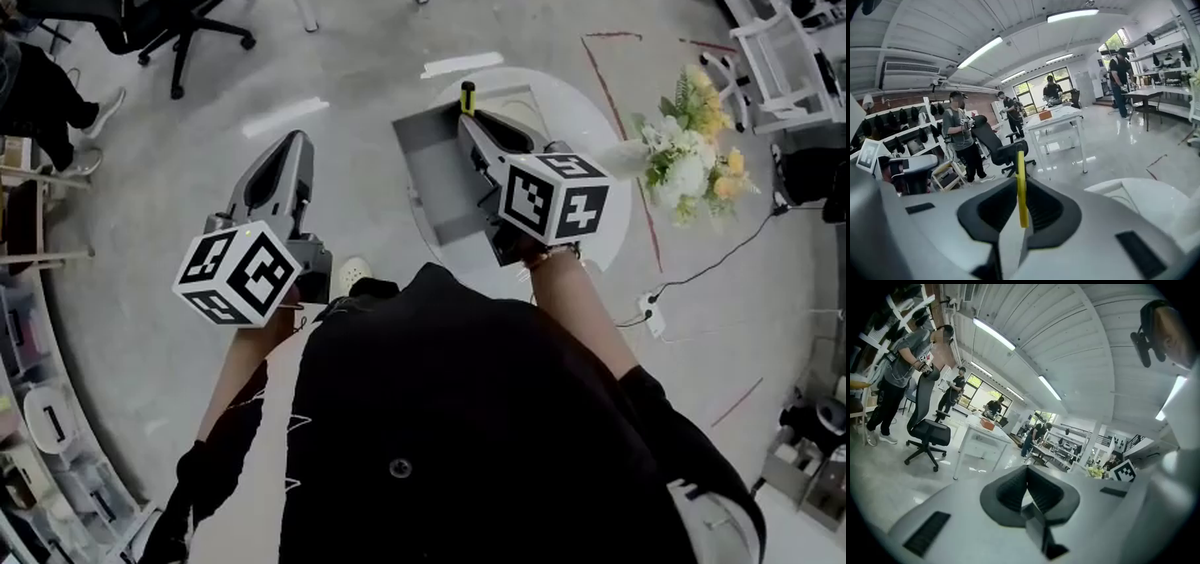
**Question:** How far is the point at (1028,165) from where the picture was taken (m)?
**Answer:** 1.71 m

**Question:** Tell me the depth offset from the point at (971,53) to the point at (980,145). Give it in m.
**Answer:** 1.15 m

**Question:** What is the depth separation between the point at (1110,141) and the point at (977,61), the farther of the two (m)?
**Answer:** 0.72 m

**Question:** The point at (1029,157) — depth (m)?
**Answer:** 1.99 m

**Question:** How far from the camera would you say the point at (1081,167) is (m)?
**Answer:** 1.19 m

**Question:** How far does the point at (971,53) sit from the point at (1028,165) (m)?
**Answer:** 2.58 m

